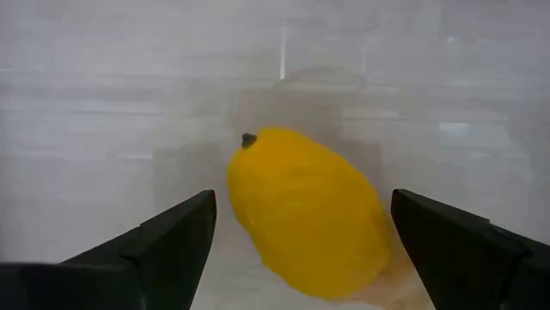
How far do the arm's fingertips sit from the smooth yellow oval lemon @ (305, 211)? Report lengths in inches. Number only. 0.6
